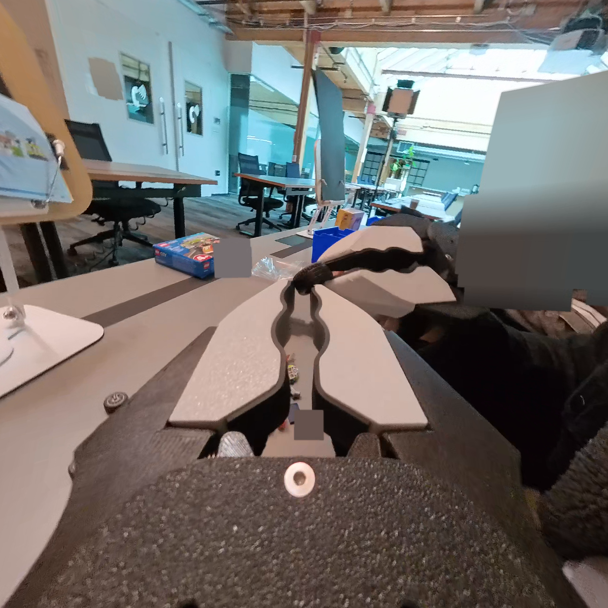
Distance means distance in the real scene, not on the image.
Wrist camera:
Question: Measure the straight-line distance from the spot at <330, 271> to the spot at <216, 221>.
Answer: 436 cm

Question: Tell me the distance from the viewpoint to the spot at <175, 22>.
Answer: 413 cm

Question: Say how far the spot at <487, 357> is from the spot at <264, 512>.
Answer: 26 cm

